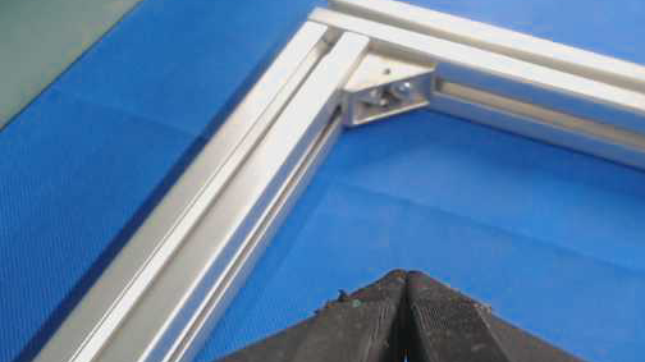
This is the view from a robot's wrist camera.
The width across the silver corner bracket at [388, 87] works out to twenty-five millimetres.
